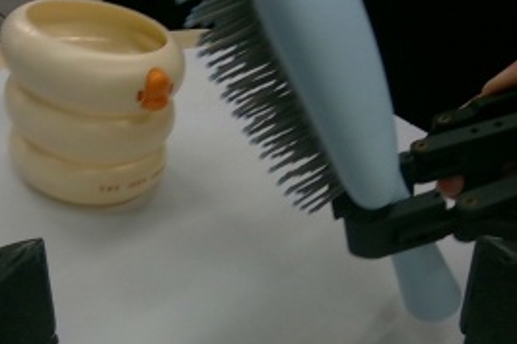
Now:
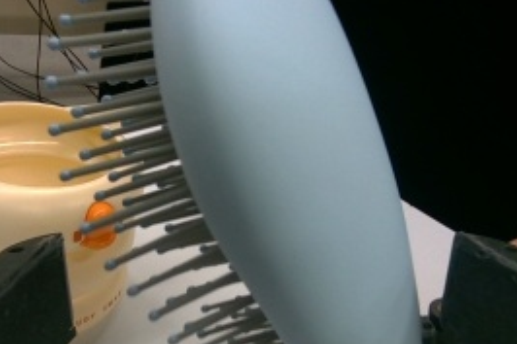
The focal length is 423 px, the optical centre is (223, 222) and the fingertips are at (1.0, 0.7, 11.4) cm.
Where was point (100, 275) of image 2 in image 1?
[153, 140]
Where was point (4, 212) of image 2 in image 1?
[82, 74]
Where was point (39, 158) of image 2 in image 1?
[98, 42]
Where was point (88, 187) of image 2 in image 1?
[147, 56]
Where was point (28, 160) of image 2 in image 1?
[90, 42]
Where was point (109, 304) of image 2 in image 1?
[156, 174]
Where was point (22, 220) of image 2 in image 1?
[97, 82]
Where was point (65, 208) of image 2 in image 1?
[130, 72]
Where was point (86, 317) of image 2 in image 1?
[139, 180]
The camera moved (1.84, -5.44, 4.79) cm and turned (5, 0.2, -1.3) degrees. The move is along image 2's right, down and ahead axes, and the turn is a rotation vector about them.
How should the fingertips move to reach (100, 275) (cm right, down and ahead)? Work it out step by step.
Match in image 1: (153, 140)
Lens distortion: small
Without the rotation = (153, 140) rotated by (-5, -0.2, 1.3) degrees = (154, 176)
Shift in y = 176 - 275 = -99 px
Pixels from centre = 176 - 222 = -46 px
Depth = (focal length × move down - pixels from centre × move ahead) / shift = (423 × (-5.44) - (-46) × 4.79) / (-99) = (-2301.12 - (-220.34)) / (-99) = -2080.78 / (-99) = 21.0 cm
Right of the camera = (x - centre x) × depth / focal length = (100 - 223) × 21.0 / 423 = -6.1 cm
Down from the camera = (y - centre y) × depth / focal length = (275 - 222) × 21.0 / 423 = 2.6 cm
From the fingertips = (right, down, depth) - fingertips = (-6.1, 2.6, 21.0) - (1.0, 0.7, 11.4) = (-7.1, 1.9, 9.6) cm
Between the fingers? no
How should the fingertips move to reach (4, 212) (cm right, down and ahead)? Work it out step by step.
Match in image 1: (82, 74)
Lens distortion: small
Without the rotation = (82, 74) rotated by (-5, -0.2, 1.3) degrees = (87, 111)
Shift in y = 111 - 212 = -101 px
Pixels from centre = 111 - 222 = -111 px
Depth = (focal length × move down - pixels from centre × move ahead) / shift = (423 × (-5.44) - (-111) × 4.79) / (-101) = (-2301.12 - (-531.69)) / (-101) = -1769.43 / (-101) = 17.5 cm
Right of the camera = (x - centre x) × depth / focal length = (4 - 223) × 17.5 / 423 = -9.1 cm
Down from the camera = (y - centre y) × depth / focal length = (212 - 222) × 17.5 / 423 = -0.4 cm
From the fingertips = (right, down, depth) - fingertips = (-9.1, -0.4, 17.5) - (1.0, 0.7, 11.4) = (-10.1, -1.1, 6.1) cm
Between the fingers? no
